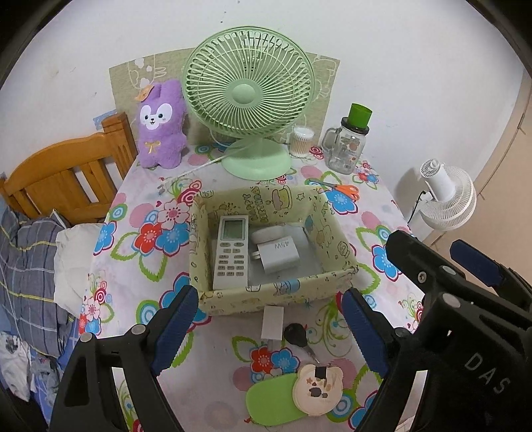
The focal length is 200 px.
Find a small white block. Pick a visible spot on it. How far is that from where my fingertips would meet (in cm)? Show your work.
Where the fingertips would meet: pixel (268, 285), depth ≈ 13.1 cm
Small white block: pixel (272, 321), depth ≈ 24.3 cm
Forward = object depth − fingertip depth = 24.3 − 13.1 = 11.2 cm
Right of the fingertips ≈ 0.5 cm
Down from the fingertips ≈ 7.9 cm
Straight-line distance = √(forward² + right² + down²) = √(11.2² + 0.5² + 7.9²) = 13.7 cm
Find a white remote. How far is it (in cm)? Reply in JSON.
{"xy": [232, 251], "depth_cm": 27.2}
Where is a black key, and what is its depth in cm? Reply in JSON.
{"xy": [297, 335], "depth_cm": 26.4}
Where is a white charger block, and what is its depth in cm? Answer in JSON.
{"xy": [278, 254], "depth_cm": 30.2}
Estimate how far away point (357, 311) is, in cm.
9.0
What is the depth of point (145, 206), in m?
0.38
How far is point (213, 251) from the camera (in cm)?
28.9
